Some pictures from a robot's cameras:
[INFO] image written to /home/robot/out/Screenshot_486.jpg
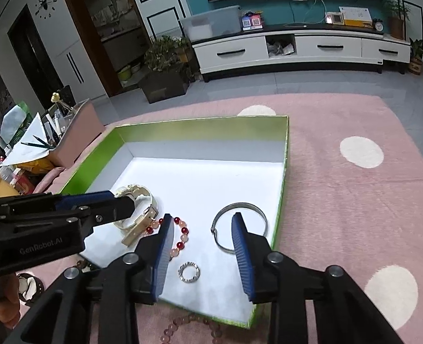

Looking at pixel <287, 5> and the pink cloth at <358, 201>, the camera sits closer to the pink cloth at <358, 201>.
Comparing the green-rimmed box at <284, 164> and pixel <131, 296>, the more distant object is the green-rimmed box at <284, 164>.
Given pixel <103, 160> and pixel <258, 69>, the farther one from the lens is pixel <258, 69>.
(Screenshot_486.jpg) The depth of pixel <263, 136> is 242 mm.
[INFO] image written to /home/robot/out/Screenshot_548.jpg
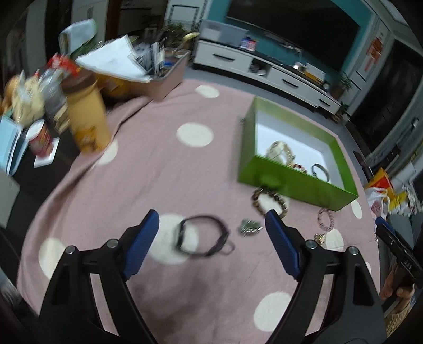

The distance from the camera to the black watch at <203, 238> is 208 mm.
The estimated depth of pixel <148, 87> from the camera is 327 mm.
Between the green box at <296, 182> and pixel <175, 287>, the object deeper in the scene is the green box at <296, 182>.
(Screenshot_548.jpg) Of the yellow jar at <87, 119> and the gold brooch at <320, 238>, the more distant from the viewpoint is the gold brooch.
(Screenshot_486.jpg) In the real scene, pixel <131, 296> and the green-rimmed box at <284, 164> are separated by 147 mm, point to point.
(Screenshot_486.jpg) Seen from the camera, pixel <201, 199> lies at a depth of 258 mm.
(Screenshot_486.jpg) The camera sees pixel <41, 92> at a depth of 2607 mm.
